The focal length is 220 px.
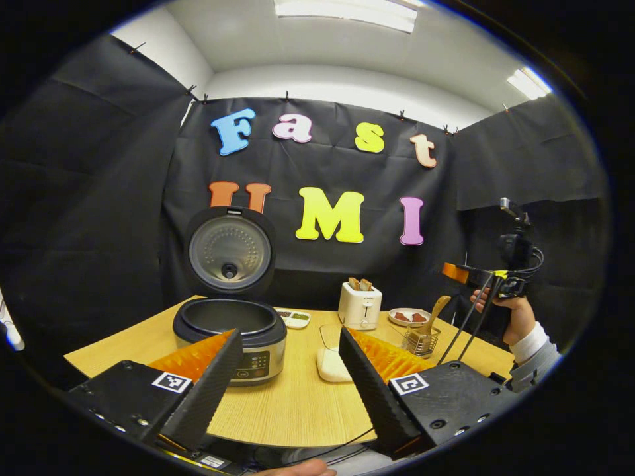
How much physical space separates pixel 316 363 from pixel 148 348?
16.86 inches

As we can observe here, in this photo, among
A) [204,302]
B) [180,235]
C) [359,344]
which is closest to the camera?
[359,344]

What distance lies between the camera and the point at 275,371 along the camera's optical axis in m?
0.323

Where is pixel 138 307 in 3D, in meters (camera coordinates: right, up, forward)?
(-0.861, -0.393, 0.697)

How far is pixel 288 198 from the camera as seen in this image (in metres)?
0.999

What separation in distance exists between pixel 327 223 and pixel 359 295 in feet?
1.550

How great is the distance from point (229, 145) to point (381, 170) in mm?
837

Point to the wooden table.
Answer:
(301, 403)

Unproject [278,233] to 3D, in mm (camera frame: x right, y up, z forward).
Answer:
(-183, 23, 989)

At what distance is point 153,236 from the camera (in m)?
0.814

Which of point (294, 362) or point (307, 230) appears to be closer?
point (294, 362)

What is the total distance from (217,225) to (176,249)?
0.606m

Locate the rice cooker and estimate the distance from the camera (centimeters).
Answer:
(272, 346), 30.9 centimeters

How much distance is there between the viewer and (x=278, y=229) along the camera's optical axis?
98.9 centimetres

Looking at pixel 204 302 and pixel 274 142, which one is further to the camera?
pixel 274 142

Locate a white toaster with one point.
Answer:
[359, 305]

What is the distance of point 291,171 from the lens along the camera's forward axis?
39.55 inches

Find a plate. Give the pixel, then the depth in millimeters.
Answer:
[408, 316], 786 millimeters

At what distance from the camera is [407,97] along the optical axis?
120.3 cm

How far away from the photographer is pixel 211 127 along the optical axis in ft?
3.065

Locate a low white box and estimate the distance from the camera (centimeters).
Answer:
(333, 362), 41.3 centimeters

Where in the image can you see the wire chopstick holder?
(423, 340)

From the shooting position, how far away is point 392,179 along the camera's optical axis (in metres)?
1.047
